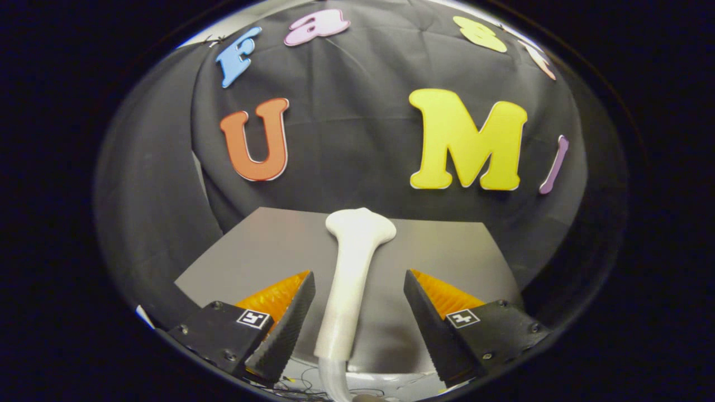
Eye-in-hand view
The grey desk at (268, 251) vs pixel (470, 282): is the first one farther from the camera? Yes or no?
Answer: Yes.
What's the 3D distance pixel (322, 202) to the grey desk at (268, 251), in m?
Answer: It comes to 0.337 metres.
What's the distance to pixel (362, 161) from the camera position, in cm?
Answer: Looks like 47.8 centimetres.
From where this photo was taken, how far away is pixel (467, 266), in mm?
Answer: The camera is 200 millimetres from pixel (467, 266).
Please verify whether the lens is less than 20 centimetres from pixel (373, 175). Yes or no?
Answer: No.
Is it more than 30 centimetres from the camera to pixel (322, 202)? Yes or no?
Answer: Yes.
